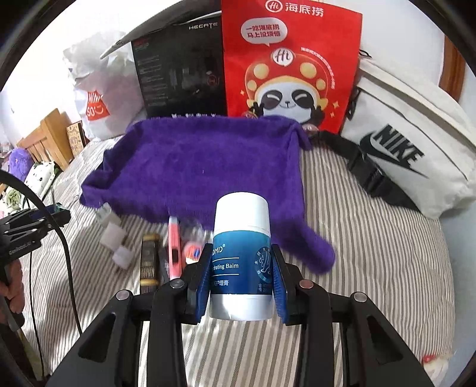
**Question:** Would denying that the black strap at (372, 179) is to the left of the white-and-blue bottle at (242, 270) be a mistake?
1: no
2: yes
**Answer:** 1

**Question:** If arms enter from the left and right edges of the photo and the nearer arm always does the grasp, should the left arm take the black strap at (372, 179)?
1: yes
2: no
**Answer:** 2

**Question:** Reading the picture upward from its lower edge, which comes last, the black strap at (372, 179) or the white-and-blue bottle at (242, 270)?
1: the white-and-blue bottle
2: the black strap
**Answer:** 2

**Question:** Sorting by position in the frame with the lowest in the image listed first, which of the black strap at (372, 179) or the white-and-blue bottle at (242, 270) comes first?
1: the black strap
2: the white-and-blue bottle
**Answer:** 2

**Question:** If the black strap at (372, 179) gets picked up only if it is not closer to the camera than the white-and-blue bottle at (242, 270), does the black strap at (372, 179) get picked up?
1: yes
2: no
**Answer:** 1

